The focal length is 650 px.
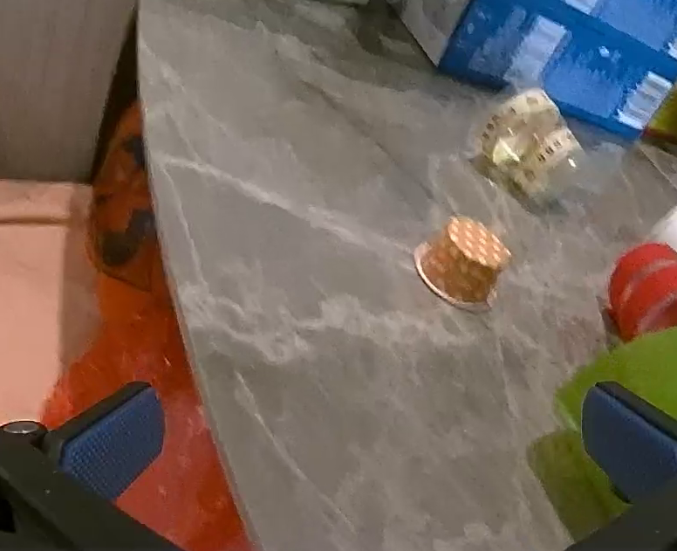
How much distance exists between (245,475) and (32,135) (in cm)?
73.0

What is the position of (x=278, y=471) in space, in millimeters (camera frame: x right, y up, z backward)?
(-22, -72, -231)

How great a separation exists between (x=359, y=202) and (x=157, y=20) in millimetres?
225

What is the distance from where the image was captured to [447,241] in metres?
0.341

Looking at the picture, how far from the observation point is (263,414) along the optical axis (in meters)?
0.247

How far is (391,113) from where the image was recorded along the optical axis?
1.608 ft

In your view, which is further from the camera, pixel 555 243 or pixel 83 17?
pixel 83 17

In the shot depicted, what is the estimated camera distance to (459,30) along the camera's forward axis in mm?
579

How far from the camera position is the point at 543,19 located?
584mm

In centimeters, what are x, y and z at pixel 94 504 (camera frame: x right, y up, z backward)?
(-3.1, -2.9, -7.6)

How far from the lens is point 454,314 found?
1.113 feet

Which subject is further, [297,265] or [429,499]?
[297,265]

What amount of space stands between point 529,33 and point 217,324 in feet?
1.568

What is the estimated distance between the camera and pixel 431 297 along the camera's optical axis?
1.125 feet

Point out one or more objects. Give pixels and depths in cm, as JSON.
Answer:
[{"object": "grey marble table", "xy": [285, 161], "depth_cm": 38.2}, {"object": "orange dotted cup", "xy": [462, 262], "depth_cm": 33.5}]

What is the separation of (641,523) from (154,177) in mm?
297

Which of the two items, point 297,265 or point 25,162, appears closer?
point 297,265

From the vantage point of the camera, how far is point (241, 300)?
0.938ft
